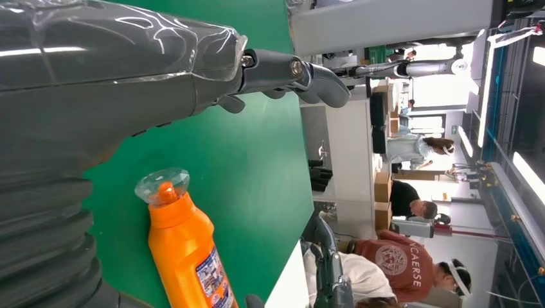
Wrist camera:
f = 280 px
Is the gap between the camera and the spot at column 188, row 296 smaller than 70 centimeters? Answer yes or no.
yes
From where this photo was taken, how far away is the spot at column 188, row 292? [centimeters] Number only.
32.6
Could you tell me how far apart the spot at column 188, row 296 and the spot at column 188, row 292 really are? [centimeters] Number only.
0.4
